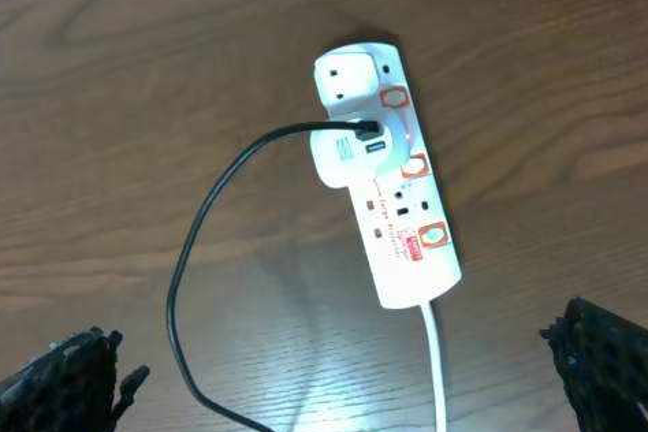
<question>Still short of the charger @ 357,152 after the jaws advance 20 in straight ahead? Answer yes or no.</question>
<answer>No.</answer>
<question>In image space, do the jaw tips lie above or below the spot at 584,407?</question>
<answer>In the image, the jaw tips are above the spot at 584,407.</answer>
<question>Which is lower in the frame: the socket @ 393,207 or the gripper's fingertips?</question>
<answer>In the frame, the gripper's fingertips appear lower than the socket @ 393,207.</answer>
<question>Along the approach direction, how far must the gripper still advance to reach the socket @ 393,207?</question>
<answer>The socket @ 393,207 is 23.1 cm ahead.</answer>
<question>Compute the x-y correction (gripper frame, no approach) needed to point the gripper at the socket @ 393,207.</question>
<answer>Aligning the claw with the socket @ 393,207 in the gripper frame takes 5.5 cm to the right and 8.0 cm down.</answer>
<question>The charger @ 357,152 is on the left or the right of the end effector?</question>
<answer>Should be right.</answer>
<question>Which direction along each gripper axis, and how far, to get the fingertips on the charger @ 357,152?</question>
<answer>Shift 2.6 cm to the right, 3.4 cm down and 22.4 cm forward.</answer>
